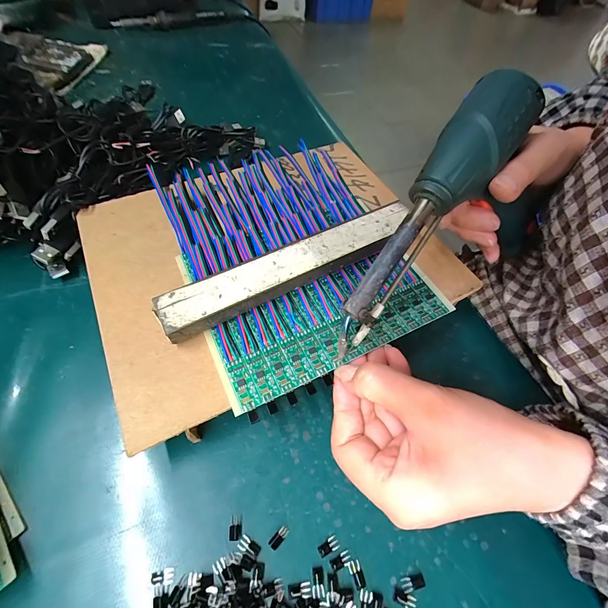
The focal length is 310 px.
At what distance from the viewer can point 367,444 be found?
0.174m

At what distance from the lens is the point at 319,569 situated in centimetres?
17.3

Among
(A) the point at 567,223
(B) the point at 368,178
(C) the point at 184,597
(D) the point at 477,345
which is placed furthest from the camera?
(B) the point at 368,178

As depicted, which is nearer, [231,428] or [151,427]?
[151,427]

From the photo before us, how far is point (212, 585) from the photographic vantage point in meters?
0.167

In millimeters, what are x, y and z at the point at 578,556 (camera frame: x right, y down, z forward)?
(139, 127, 159)

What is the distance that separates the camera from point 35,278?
0.264 metres

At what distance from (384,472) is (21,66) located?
17.19 inches

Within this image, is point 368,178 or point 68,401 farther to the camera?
point 368,178

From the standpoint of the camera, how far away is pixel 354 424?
0.600ft

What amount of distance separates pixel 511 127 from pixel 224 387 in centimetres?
22.4

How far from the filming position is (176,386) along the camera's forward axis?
0.620 ft

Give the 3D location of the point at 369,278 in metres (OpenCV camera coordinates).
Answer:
(0.039, -0.015, 0.187)

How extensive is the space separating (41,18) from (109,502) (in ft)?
2.378

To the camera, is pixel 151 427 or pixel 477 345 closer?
pixel 151 427

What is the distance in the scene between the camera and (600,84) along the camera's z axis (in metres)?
0.251

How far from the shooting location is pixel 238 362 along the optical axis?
0.644ft

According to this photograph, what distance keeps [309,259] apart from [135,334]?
124 mm

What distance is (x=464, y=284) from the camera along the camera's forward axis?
0.237m

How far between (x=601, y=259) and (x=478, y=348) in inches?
3.97

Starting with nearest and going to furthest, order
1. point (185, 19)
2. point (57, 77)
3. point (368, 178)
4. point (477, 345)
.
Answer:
point (477, 345) < point (368, 178) < point (57, 77) < point (185, 19)

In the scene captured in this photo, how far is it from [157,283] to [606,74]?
0.402 m

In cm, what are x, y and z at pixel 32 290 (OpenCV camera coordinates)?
(-22.0, -1.1, 25.8)
